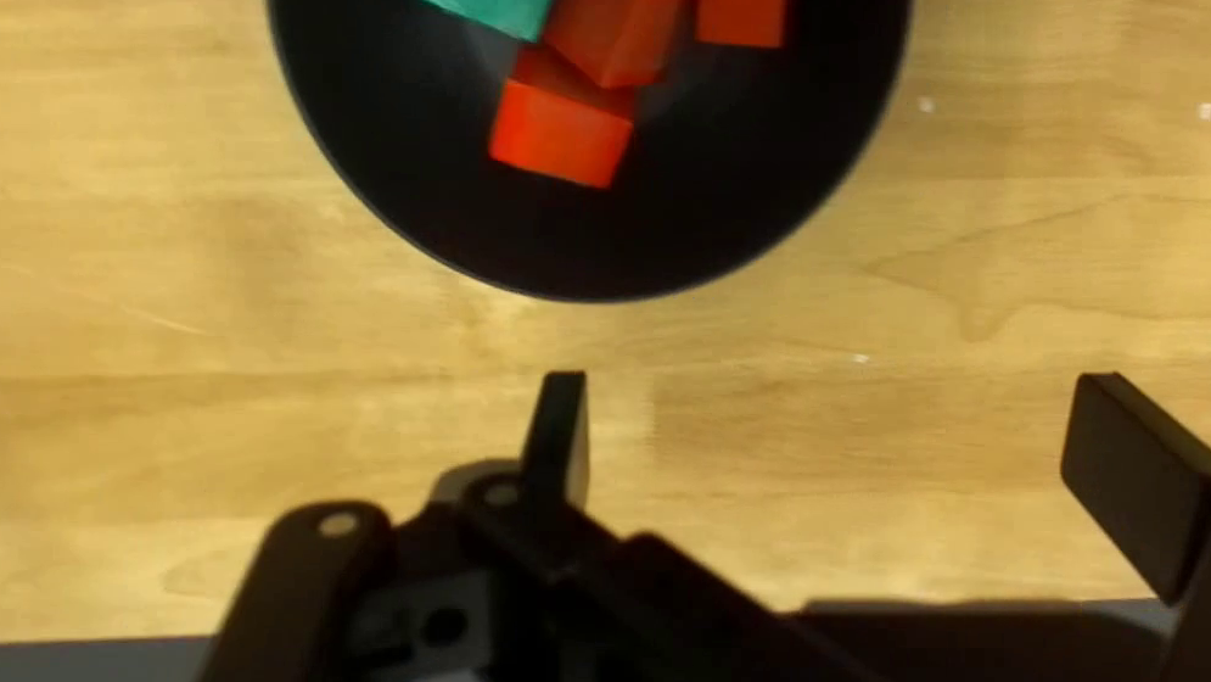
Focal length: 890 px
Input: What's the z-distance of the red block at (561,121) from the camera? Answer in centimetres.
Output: 27.2 cm
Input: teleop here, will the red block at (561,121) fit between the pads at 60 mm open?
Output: yes
